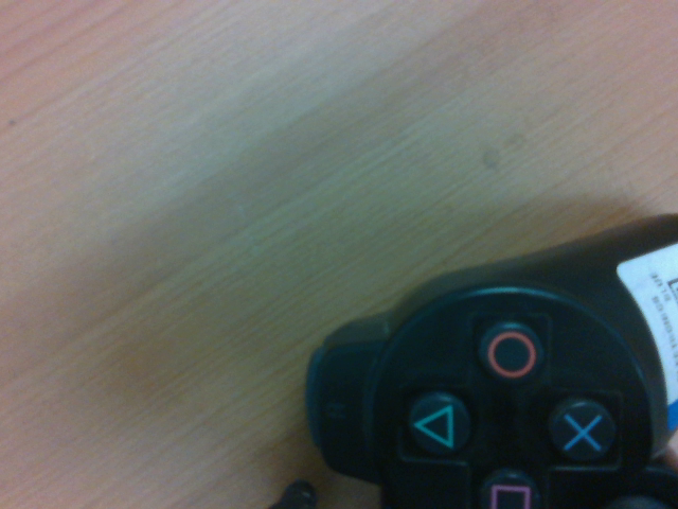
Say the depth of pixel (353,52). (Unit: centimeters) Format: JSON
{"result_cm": 14.0}
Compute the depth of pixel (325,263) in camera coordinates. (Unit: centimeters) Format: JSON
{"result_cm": 14.2}
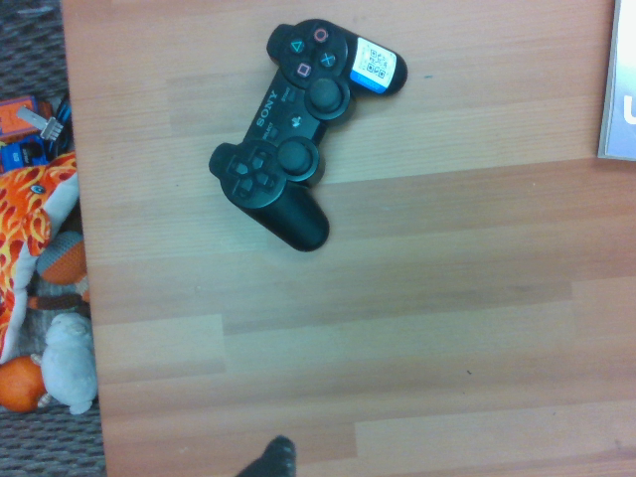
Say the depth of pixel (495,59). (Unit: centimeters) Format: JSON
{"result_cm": 42.8}
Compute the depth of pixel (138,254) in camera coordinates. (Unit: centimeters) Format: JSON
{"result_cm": 43.6}
